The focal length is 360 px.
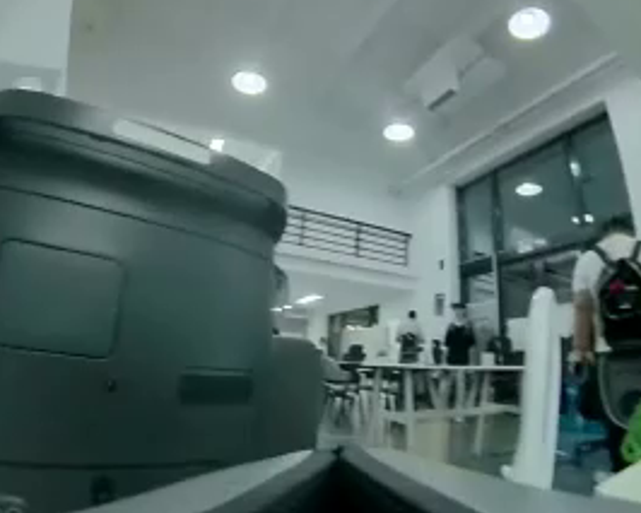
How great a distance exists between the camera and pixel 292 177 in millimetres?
6292

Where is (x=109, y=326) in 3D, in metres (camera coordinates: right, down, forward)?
(-0.255, 0.082, 0.401)

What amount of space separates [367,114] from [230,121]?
2.283 metres

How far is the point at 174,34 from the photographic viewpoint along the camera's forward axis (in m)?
4.392

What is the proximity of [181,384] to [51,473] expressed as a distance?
192mm

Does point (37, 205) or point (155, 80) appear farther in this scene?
point (155, 80)

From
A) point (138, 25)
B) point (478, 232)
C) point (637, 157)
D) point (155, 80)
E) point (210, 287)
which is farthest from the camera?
point (478, 232)

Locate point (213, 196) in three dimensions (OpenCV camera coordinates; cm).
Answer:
(-15.4, -8.7, 51.1)

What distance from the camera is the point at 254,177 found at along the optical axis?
514 mm

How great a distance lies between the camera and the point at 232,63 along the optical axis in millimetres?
4902

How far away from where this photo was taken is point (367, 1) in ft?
13.053

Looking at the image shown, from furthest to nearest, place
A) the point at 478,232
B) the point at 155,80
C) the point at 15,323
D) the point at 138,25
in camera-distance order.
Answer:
1. the point at 478,232
2. the point at 155,80
3. the point at 138,25
4. the point at 15,323

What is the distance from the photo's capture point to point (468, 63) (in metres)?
4.493

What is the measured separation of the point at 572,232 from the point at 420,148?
2.950 m

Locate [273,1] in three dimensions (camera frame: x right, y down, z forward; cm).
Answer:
(-60.1, -318.5, 402.3)

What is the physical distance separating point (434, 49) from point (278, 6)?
7.013 ft

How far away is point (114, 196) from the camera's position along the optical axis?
0.435 meters

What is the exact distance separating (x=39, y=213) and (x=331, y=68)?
17.493 feet

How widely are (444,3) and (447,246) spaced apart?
3.901 meters

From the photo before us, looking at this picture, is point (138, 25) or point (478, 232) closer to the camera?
point (138, 25)

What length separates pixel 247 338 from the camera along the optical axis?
529 millimetres

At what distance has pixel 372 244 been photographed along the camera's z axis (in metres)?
6.794

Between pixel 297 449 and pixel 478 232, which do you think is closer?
pixel 297 449
